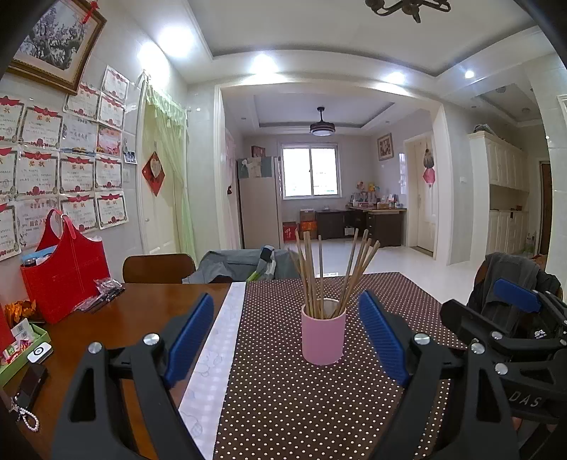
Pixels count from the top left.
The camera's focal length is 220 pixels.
Q1. Which is the more faraway one, the spot at pixel 372,177 or the spot at pixel 206,205?
A1. spot at pixel 372,177

Q2. Along the optical axis, what's the offset from the dotted brown cloth located at 301,400 to the spot at pixel 467,228? (in feet) Digits only.
A2. 6.1

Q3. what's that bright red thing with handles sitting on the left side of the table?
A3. it's a red tote bag.

Q4. How far does the camera sit from the spot at pixel 424,113? (in feet) Digits only.
A4. 7.4

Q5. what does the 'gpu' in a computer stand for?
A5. graphics processing unit

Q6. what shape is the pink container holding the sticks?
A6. round, like a cylinder

Q7. Tell me the distance from the viewpoint to the spot at pixel 325,371. (in feet) Digits only.
A7. 1.0

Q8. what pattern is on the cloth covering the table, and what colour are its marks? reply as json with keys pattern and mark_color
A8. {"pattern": "polka dots", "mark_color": "white"}

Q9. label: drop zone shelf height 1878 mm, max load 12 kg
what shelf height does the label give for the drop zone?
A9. 1878 mm

